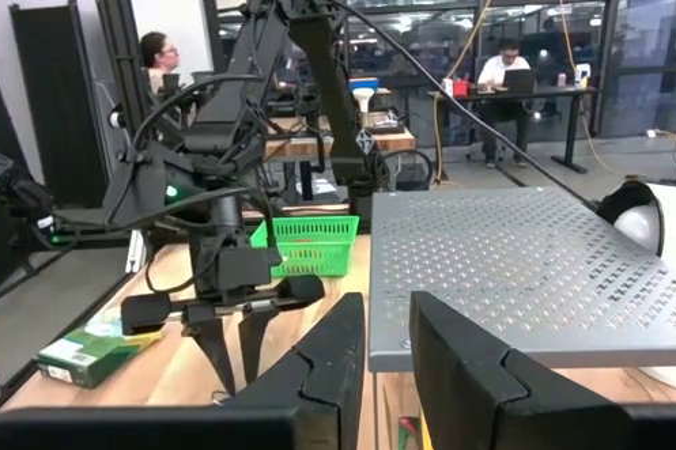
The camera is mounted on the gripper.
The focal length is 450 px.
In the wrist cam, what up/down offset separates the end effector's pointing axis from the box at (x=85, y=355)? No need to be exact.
down: 20 centimeters
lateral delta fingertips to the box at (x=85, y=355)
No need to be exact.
left: 27 centimeters
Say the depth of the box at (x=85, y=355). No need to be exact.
~43 centimeters
